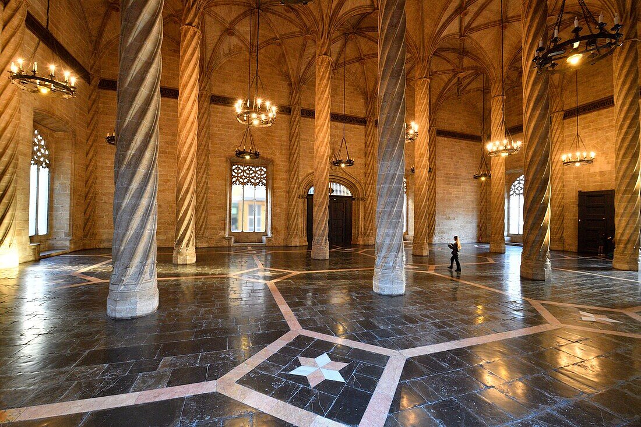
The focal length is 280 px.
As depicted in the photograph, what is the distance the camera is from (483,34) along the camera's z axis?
1478 cm

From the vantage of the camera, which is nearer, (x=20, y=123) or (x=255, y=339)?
(x=255, y=339)

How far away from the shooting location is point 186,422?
220 cm

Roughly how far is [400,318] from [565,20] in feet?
58.5

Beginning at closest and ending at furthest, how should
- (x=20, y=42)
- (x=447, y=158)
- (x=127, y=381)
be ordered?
(x=127, y=381) < (x=20, y=42) < (x=447, y=158)

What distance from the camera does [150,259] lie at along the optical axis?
4781 mm

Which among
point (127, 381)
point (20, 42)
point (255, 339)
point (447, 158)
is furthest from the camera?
point (447, 158)

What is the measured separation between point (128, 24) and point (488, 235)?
76.9ft

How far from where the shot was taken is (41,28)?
9.42m

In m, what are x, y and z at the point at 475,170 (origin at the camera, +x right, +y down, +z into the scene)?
(11.90, -3.27, 21.41)

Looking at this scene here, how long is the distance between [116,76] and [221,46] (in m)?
5.40

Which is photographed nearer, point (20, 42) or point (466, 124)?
point (20, 42)

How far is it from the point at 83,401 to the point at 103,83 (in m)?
15.9

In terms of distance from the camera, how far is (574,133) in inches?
629

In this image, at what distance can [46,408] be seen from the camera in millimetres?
2330

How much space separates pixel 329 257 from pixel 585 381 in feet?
30.8

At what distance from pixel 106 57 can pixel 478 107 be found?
2399 centimetres

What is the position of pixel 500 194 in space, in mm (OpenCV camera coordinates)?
(9381, -970, 14477)

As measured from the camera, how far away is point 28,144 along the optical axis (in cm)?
913

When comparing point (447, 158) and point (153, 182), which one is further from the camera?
point (447, 158)

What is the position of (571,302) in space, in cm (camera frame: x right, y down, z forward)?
(519, 184, 574)

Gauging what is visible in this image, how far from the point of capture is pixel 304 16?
43.4ft

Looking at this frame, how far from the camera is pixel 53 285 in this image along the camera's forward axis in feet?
20.2
